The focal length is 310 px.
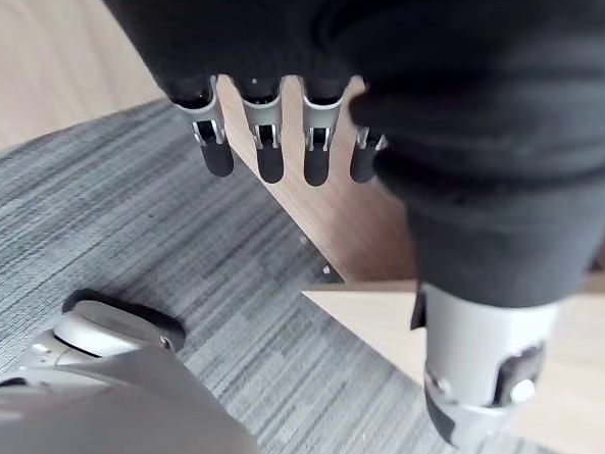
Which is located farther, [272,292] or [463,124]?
[272,292]

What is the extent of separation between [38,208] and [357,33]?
2.054ft

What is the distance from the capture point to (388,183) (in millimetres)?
61

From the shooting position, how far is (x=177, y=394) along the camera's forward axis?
0.217 meters

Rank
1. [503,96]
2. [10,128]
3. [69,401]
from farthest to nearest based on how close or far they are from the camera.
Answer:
[10,128], [69,401], [503,96]

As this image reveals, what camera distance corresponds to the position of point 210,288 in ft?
1.888

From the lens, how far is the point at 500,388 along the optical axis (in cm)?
5.9

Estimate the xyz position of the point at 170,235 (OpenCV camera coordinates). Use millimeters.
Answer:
(-239, 15, 566)

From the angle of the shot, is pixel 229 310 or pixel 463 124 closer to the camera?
pixel 463 124

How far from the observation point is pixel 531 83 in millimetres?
36

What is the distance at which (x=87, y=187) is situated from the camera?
531mm

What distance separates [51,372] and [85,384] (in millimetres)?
38

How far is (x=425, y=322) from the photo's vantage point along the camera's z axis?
0.070m

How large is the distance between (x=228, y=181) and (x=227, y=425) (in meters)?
0.478

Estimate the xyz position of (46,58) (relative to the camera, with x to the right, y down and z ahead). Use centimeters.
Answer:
(-28.6, -18.8, 35.2)

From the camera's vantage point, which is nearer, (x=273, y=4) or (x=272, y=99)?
(x=273, y=4)

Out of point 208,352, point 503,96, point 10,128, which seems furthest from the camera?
point 208,352

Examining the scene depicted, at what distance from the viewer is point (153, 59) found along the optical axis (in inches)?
3.12

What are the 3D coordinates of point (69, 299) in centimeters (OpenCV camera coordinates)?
(-37.1, 11.6, 49.7)

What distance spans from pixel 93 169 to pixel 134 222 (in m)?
0.110

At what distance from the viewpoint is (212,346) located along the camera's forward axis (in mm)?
560

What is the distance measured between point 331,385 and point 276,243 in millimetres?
312

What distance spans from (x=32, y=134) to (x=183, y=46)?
54.3 cm
